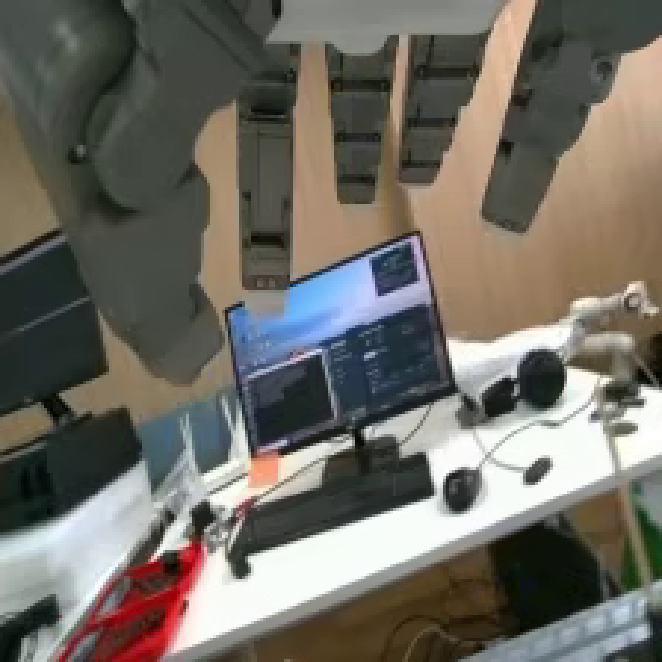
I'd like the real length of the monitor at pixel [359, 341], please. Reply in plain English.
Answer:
Looks like 0.524 m.
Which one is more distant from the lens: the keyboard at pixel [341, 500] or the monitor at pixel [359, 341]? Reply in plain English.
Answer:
the monitor
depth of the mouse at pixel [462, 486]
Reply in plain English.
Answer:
Roughly 0.721 m.
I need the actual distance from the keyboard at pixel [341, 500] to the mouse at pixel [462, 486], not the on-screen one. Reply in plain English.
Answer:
It comes to 0.263 m.
